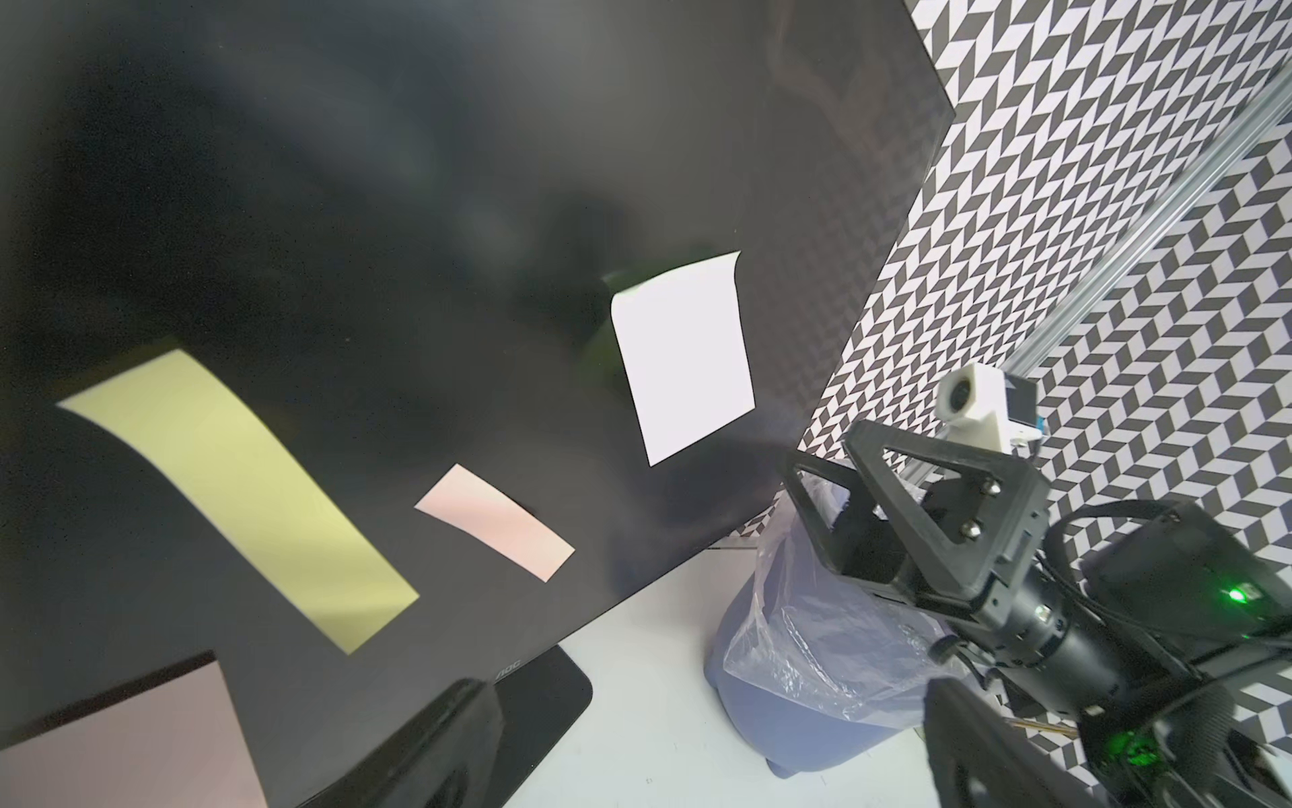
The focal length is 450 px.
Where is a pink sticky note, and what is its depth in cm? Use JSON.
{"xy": [464, 500], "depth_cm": 17.4}
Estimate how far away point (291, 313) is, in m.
0.10
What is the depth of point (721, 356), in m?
0.24
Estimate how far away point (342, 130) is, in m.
0.09
